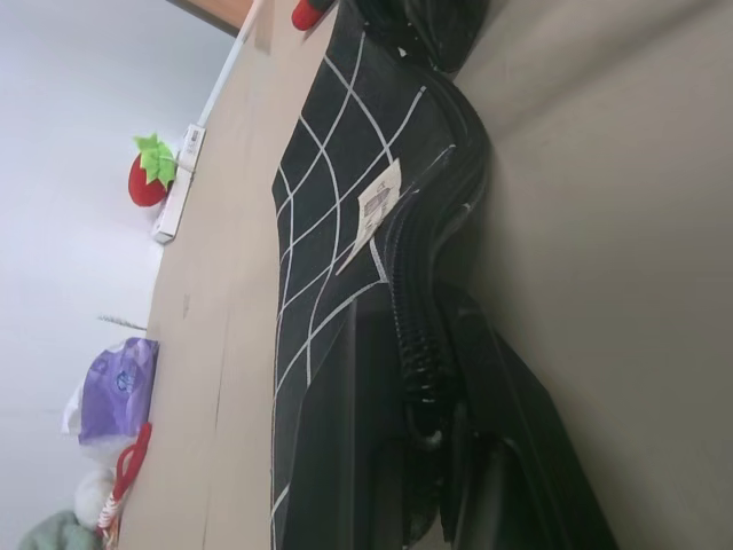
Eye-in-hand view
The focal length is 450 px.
### Say which is more distant from the camera: point (x=709, y=479) or point (x=652, y=163). Tell me briefly.
Point (x=652, y=163) sits farther back.

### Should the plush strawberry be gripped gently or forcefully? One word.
Gently

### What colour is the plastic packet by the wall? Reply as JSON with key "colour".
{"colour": "purple"}

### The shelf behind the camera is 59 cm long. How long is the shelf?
The shelf is 59 cm long.

### Along the viewing direction, how far away is point (x=372, y=39) (centimetres)? Tell me briefly.
Around 17 centimeters.

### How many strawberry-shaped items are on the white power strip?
Just one

### I'd like the distance from the camera to the zipper at (x=418, y=345). [centimetres] Tell me briefly.
7 centimeters.

### Is point (x=672, y=460) more remote from the camera than point (x=567, y=257)? Reply YES or NO.
NO.

